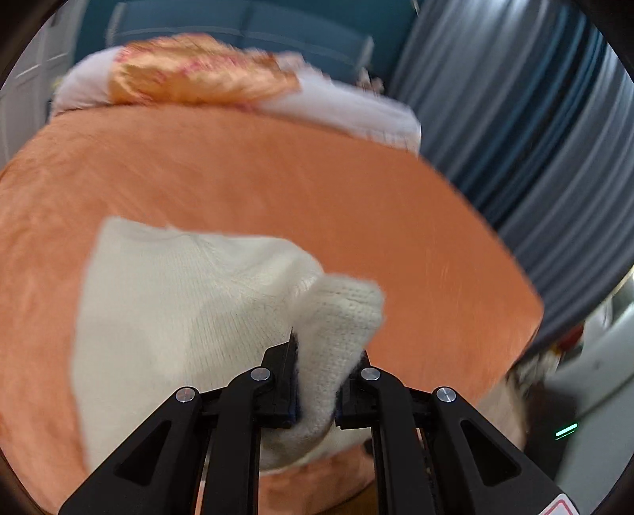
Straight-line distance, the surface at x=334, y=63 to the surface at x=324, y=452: 1.988 m.
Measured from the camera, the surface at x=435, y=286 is 0.436 m away.
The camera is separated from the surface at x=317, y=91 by 0.737 m.
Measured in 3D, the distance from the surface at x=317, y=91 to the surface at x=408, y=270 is 0.739 m.
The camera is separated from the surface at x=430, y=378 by 0.300 m.
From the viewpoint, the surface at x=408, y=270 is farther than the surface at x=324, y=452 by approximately 0.234 m.
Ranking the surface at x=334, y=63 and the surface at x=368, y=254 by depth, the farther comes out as the surface at x=334, y=63.
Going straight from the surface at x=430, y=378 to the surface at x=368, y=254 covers 0.233 m.
